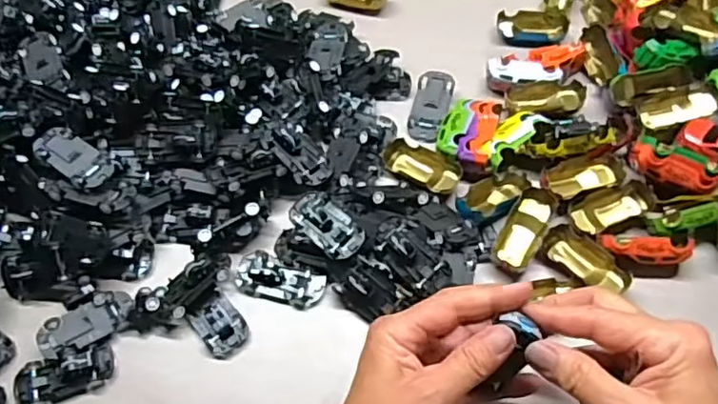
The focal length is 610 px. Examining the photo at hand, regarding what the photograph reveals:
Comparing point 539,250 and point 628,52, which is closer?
point 539,250

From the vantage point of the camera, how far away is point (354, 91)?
1.703ft

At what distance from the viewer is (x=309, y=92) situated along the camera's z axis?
0.507 metres

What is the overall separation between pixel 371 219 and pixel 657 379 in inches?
8.37

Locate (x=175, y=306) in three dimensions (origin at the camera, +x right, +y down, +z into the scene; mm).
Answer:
(-127, 72, 426)

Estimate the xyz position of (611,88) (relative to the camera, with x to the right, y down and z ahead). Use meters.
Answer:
(0.217, -0.097, 0.527)

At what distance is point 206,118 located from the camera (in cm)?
47.0

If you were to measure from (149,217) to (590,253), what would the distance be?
32.9cm

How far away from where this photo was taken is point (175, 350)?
16.74 inches

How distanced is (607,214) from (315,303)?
235 mm

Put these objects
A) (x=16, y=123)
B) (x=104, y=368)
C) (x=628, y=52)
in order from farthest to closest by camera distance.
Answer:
(x=628, y=52)
(x=16, y=123)
(x=104, y=368)

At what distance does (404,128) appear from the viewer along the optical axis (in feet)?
1.681

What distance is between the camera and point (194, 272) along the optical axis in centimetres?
43.6

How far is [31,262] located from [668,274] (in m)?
0.460

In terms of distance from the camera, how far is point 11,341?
0.434 meters

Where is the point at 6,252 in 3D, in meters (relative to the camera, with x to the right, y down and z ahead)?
(-0.264, 0.038, 0.461)

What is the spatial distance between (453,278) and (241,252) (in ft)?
0.517

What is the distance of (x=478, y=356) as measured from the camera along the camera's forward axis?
12.62 inches

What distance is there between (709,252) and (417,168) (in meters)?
0.224

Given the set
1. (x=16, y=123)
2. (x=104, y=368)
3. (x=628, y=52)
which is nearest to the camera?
(x=104, y=368)

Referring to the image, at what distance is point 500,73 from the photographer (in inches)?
20.73

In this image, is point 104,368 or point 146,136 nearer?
point 104,368

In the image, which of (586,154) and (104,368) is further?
(586,154)
